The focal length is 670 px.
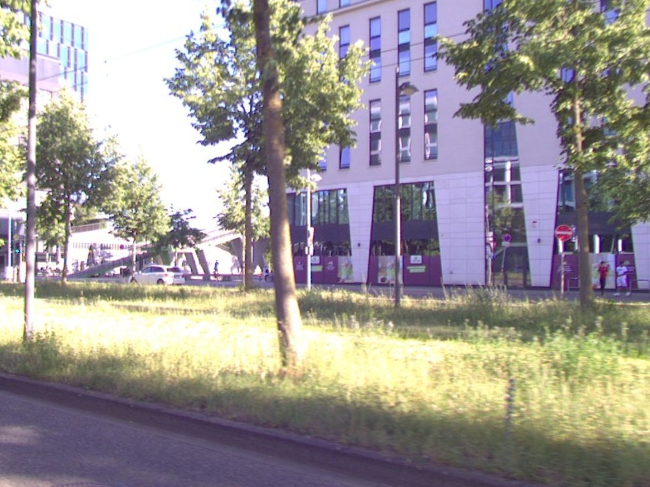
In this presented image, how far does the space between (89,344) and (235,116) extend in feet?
45.0

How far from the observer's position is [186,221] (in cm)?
6467

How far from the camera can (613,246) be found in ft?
129

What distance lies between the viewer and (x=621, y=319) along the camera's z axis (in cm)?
1442

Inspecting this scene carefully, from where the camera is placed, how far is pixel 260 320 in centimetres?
1483

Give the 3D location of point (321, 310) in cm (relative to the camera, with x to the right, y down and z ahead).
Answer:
(-11, 165, 1723)

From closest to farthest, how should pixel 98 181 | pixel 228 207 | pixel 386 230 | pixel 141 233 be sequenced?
pixel 98 181
pixel 228 207
pixel 141 233
pixel 386 230

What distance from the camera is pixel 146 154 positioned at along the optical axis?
4194 centimetres

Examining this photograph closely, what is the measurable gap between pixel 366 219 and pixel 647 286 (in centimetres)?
1747

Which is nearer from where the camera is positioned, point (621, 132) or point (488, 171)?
point (621, 132)

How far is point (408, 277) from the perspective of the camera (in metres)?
46.2

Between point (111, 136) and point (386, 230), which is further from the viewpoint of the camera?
point (386, 230)

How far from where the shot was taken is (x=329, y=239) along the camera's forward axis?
163 feet

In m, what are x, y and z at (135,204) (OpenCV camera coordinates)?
(-12.70, -2.57, 43.70)

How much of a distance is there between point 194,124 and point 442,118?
2600cm

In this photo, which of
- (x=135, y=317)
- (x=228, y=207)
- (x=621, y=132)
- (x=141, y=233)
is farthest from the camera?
(x=141, y=233)

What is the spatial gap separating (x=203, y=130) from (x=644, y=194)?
15391 mm

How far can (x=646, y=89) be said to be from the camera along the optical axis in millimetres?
16955

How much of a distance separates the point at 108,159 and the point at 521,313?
19902mm

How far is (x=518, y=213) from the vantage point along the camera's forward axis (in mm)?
45670

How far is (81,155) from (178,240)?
35802 mm

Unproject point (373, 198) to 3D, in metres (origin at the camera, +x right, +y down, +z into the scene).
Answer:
(3.28, -3.07, 47.90)

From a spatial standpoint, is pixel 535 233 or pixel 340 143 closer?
pixel 340 143
